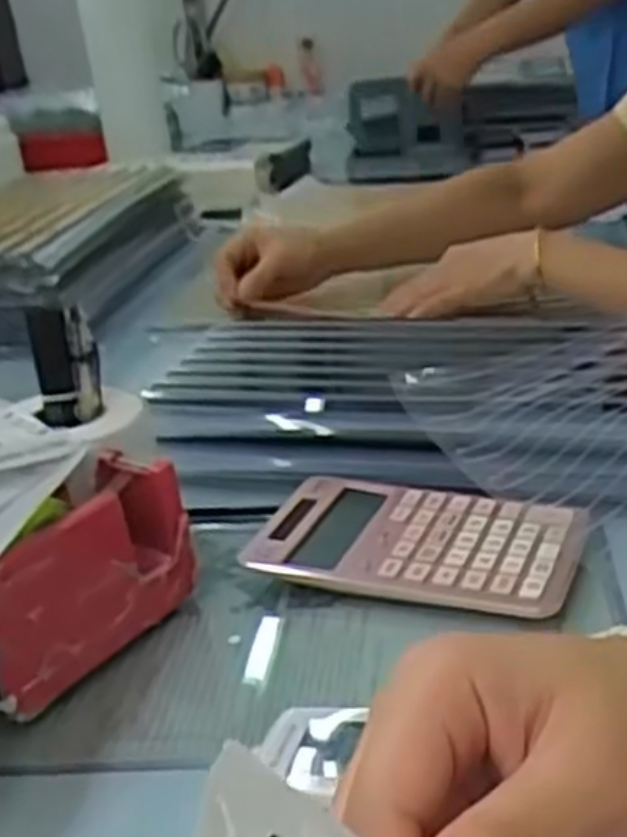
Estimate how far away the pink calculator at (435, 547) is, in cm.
59.0
